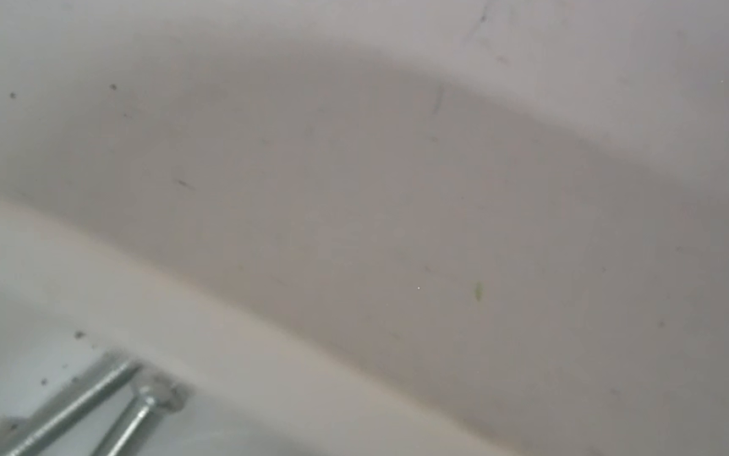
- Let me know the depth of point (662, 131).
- 0.102 metres
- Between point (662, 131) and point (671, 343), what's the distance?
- 0.036 metres
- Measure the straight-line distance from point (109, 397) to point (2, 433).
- 0.021 metres
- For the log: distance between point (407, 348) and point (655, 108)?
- 0.061 metres
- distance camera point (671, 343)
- 0.099 metres
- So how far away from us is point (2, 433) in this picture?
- 0.106 metres
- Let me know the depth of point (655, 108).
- 0.102 metres
